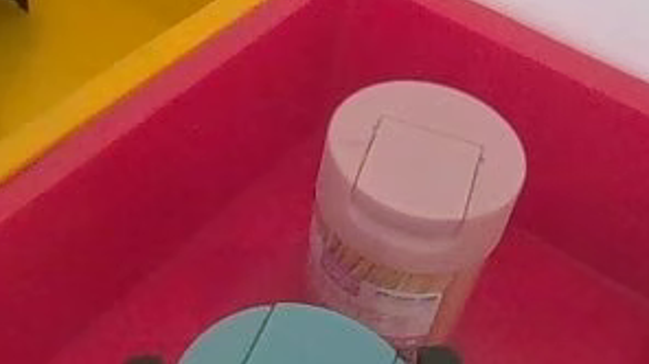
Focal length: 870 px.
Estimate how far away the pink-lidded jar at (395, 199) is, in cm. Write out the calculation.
Actual span ≈ 4.8 cm
Opposite edges: (320, 162), (495, 249)
Span in the image = √((495 - 320)² + (249 - 162)²) = 195 px
Distance from the camera = focal length × actual span / span in the image = 870 × 4.8 / 195 = 21.4 cm
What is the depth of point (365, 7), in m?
0.292
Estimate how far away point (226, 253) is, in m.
0.289
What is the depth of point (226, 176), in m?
0.288
